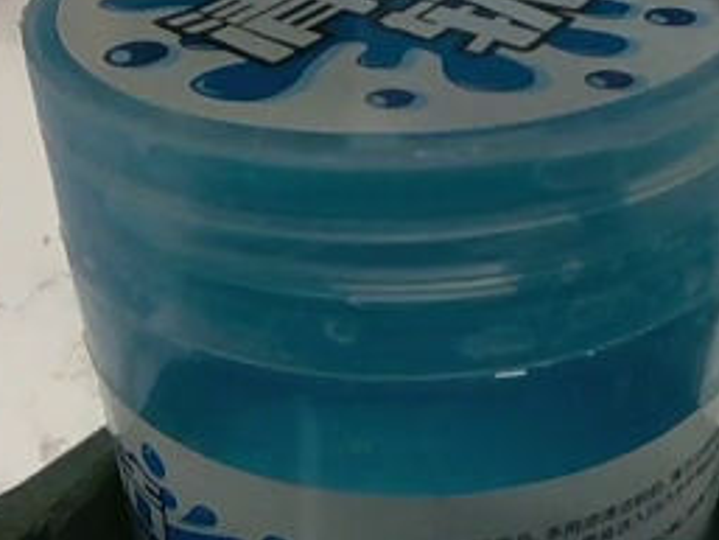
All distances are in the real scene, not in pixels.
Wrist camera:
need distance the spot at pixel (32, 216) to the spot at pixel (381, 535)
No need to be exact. roughly 16 in
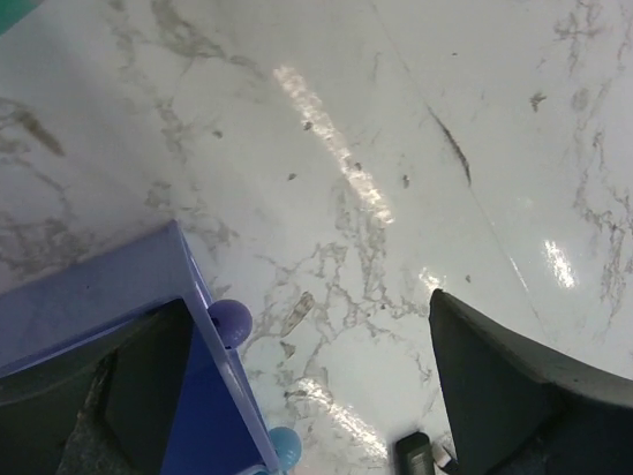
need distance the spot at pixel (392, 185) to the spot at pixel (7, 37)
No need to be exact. roughly 6 in
